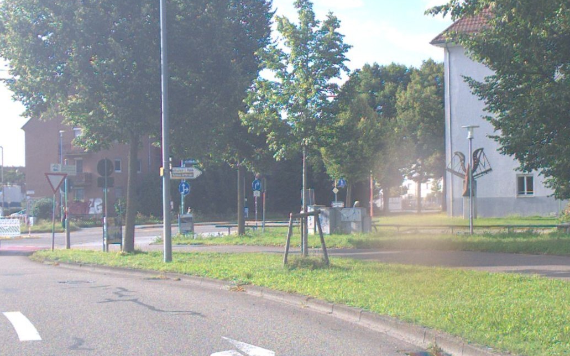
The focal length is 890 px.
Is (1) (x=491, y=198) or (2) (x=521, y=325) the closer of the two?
(2) (x=521, y=325)

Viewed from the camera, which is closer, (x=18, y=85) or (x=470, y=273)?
(x=470, y=273)

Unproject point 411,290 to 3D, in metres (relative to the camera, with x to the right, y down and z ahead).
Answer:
(2.06, 1.74, 14.40)

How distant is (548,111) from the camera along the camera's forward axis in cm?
2248

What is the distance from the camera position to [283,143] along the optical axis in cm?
1942

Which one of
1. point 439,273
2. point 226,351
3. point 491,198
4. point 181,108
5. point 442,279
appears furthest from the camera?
point 491,198

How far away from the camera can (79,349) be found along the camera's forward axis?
9.61 metres

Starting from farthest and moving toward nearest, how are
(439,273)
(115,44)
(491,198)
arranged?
(491,198) > (115,44) > (439,273)

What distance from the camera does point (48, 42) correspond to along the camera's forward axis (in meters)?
25.6

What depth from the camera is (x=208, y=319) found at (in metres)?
12.1

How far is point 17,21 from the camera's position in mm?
25390

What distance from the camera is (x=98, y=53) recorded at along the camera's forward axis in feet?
83.8

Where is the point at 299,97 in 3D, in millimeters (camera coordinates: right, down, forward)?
(323, -1652, 19251)

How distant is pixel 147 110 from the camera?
84.1ft

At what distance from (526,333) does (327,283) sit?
6971mm

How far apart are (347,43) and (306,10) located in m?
1.20

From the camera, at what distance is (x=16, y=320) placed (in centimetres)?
1216

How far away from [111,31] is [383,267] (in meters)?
10.4

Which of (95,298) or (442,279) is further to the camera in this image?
(442,279)

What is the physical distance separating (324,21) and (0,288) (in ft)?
27.7

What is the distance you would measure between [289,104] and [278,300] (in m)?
5.87

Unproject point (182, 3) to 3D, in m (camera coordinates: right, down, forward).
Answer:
(-3.25, -5.28, 28.55)

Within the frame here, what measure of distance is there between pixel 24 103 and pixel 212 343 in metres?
20.0
